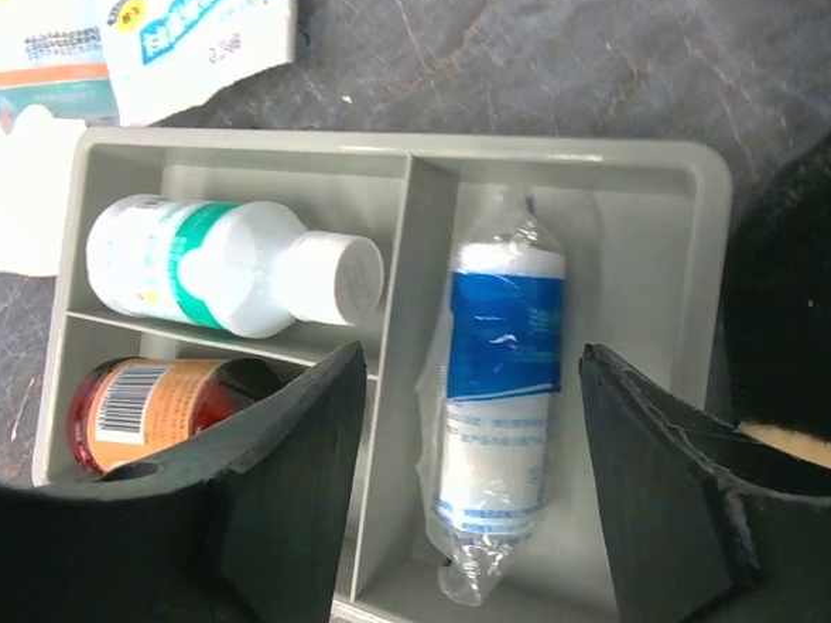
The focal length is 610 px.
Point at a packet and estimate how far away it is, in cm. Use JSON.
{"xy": [195, 2], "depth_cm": 22.6}
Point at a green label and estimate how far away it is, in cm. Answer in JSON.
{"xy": [199, 221], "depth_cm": 19.0}
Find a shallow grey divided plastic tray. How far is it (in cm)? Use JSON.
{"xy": [632, 198], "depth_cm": 17.0}
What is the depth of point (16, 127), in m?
0.273
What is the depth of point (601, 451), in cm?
12.5
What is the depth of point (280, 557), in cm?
8.6
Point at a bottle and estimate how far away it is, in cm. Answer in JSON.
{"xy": [208, 263], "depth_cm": 18.6}
